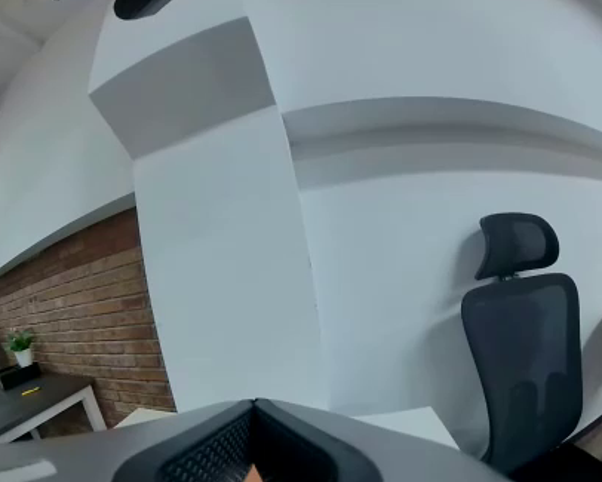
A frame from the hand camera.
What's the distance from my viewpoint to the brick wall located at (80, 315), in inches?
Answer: 26.0 in
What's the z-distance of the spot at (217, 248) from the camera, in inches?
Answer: 18.4 in
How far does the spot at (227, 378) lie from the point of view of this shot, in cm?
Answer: 43.6 cm
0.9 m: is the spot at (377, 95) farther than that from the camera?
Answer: No
